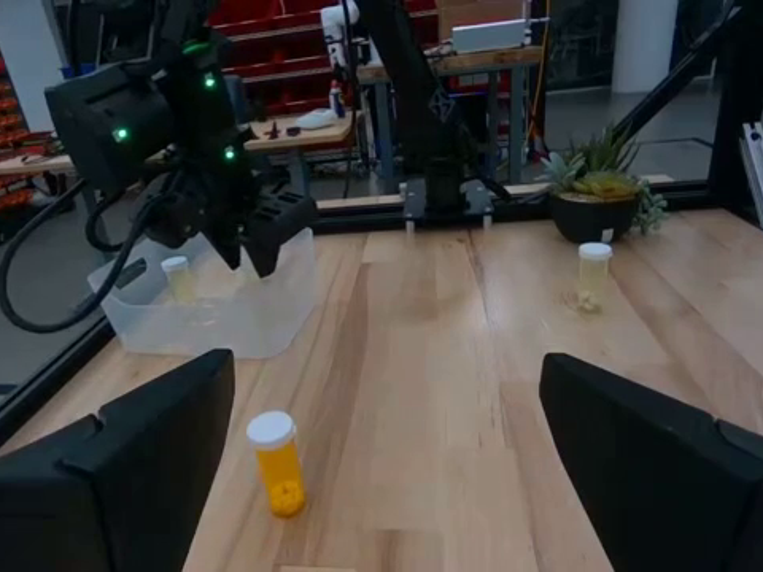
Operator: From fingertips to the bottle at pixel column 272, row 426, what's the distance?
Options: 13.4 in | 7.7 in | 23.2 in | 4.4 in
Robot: 7.7 in
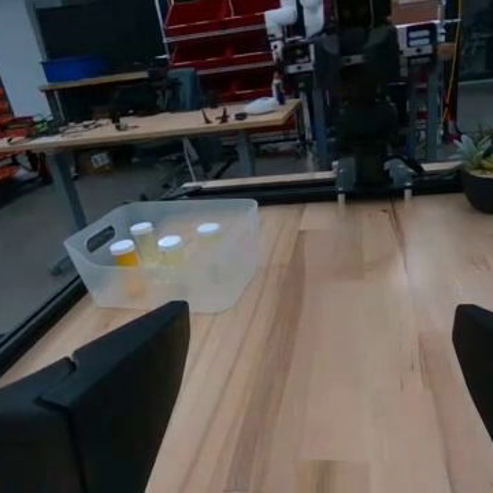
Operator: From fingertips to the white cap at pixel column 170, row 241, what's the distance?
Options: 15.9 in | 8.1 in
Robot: 15.9 in
